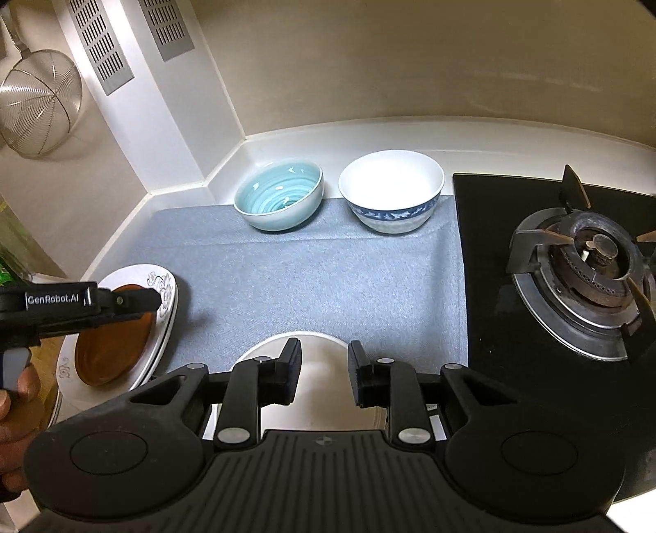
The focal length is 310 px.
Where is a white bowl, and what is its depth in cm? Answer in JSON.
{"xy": [392, 189], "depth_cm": 36.0}
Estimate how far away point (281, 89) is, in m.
0.444
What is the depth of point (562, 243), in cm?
21.9
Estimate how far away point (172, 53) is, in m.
0.326
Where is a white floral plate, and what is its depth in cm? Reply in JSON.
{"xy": [85, 397], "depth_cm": 26.7}
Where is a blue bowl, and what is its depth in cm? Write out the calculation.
Location: (283, 195)
Endpoints: (246, 221), (320, 168)
Span in pixels = √((320 − 246)² + (221 − 168)²) = 91 px
Physical span ≈ 11.7 cm
Distance from the camera = focal length × physical span / span in pixels = 310 × 11.7 / 91 = 39.9 cm
